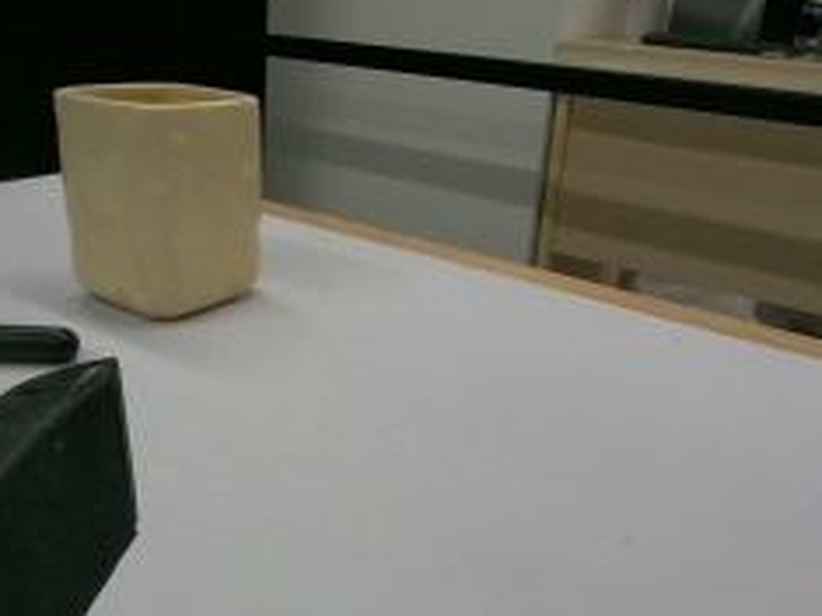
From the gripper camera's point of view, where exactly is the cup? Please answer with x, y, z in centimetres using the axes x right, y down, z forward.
(-11.9, -9.5, 35.8)

